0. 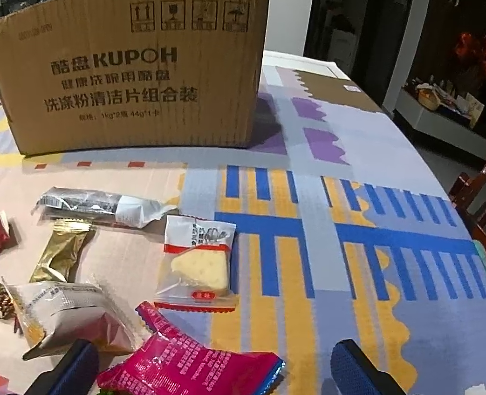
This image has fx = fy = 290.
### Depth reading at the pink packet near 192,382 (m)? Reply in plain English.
Estimated at 0.088 meters.

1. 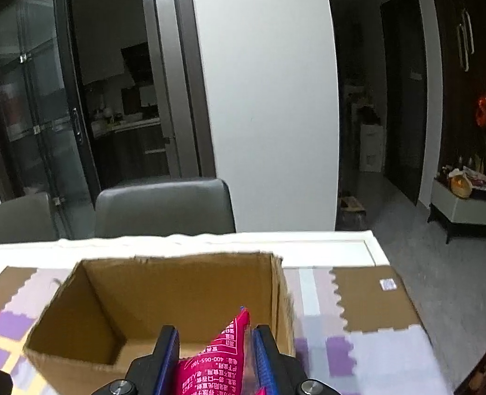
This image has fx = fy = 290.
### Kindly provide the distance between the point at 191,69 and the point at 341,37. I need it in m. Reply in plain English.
About 3.009 meters, straight-line.

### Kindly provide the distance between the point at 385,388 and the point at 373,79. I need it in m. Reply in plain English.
Roughly 3.661 meters in a straight line.

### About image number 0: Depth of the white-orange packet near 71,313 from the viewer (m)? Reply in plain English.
I'd say 0.095 meters.

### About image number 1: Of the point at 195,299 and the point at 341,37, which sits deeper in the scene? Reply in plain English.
Looks like the point at 341,37.

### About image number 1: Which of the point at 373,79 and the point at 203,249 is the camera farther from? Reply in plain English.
The point at 373,79 is farther.

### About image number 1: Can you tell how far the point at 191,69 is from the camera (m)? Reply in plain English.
The depth is 1.200 meters.

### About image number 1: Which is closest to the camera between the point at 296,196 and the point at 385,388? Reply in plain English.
The point at 385,388, it seems.

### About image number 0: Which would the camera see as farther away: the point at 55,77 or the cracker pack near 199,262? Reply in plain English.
The point at 55,77 is further away.

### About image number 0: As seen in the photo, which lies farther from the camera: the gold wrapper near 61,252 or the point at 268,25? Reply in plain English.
It would be the point at 268,25.

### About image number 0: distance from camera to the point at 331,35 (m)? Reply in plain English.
About 2.896 meters.

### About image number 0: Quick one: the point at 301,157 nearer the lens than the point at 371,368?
No

